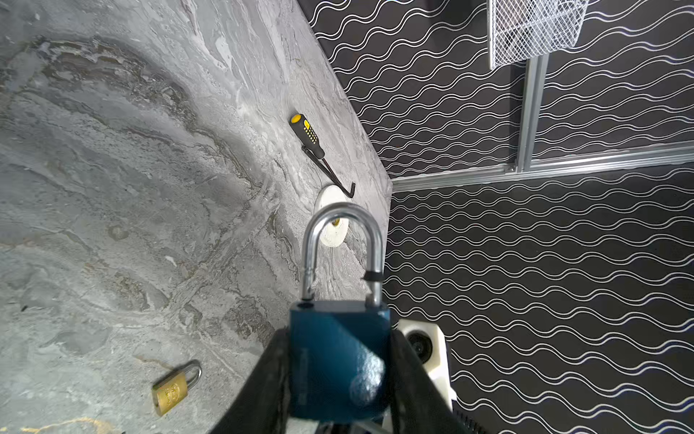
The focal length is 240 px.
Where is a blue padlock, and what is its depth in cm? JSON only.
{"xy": [338, 332], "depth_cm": 8.2}
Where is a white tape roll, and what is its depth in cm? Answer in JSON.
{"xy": [331, 195], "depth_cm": 49.6}
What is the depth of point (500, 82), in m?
0.56
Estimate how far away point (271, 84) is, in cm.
38.1
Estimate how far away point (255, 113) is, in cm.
35.0
